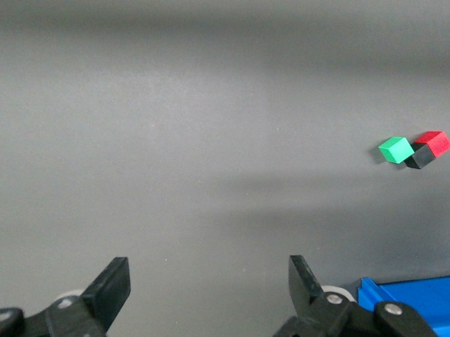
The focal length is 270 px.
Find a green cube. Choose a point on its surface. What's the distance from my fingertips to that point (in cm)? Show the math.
Where the fingertips would meet: pixel (210, 274), depth ≈ 16.4 cm
Green cube: pixel (396, 149), depth ≈ 48.8 cm
Ahead = object depth - fingertip depth = 48.8 - 16.4 = 32.4 cm
Right of the fingertips ≈ 31.5 cm
Down from the fingertips ≈ -10.3 cm
Straight-line distance = √(ahead² + right² + down²) = √(32.4² + 31.5² + (-10.3)²) = 46.3 cm
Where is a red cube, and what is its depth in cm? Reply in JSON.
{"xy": [436, 140], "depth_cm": 49.0}
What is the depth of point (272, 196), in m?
0.53
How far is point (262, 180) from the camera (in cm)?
52.6
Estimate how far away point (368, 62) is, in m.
0.49
